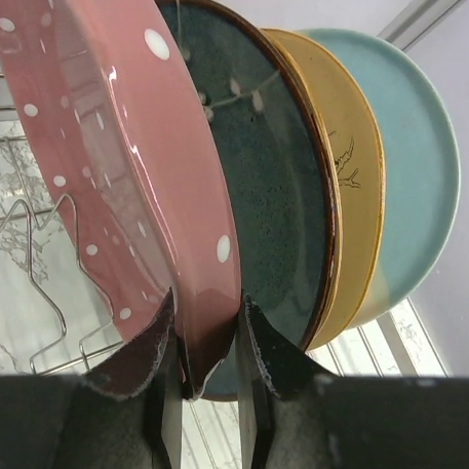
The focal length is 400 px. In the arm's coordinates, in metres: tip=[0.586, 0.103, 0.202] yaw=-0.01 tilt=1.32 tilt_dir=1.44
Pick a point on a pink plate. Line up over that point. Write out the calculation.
Pink plate: at (121, 102)
Where the gripper would land: (112, 366)
Gap right in the picture: about -0.048 m (as if seen from straight overhead; perspective puts the point's pixel right of the landing spot)
Gap up in the picture: about 0.031 m
Picture right, in the arm's axes = (cos(yaw), sin(yaw)) = (cos(-0.01), sin(-0.01)) = (1.000, -0.010)
Picture up, in the arm's axes = (-sin(yaw), cos(yaw)) = (0.010, 1.000)
Move = gap right * picture right + gap up * picture up = -0.048 * (1.000, -0.010) + 0.031 * (0.010, 1.000) = (-0.048, 0.031) m
Target = tip + move = (0.586, 0.103) + (-0.048, 0.031) = (0.538, 0.134) m
Length of the move = sqrt((-0.048)^2 + 0.031^2) = 0.057 m
Lined up already (within 0.02 m)? 0.057 >= 0.02, so no
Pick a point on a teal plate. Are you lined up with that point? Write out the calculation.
Teal plate: at (422, 163)
Where the gripper would land: (112, 366)
Gap right in the picture: about 0.132 m
Gap up in the picture: about 0.097 m
Picture right, in the arm's axes = (cos(yaw), sin(yaw)) = (cos(-0.01), sin(-0.01)) = (1.000, -0.010)
Picture up, in the arm's axes = (-sin(yaw), cos(yaw)) = (0.010, 1.000)
Move = gap right * picture right + gap up * picture up = 0.132 * (1.000, -0.010) + 0.097 * (0.010, 1.000) = (0.133, 0.096) m
Target = tip + move = (0.586, 0.103) + (0.133, 0.096) = (0.719, 0.199) m
Length of the move = sqrt(0.133^2 + 0.096^2) = 0.164 m
Lined up (within 0.02 m)? 0.164 >= 0.02, so no
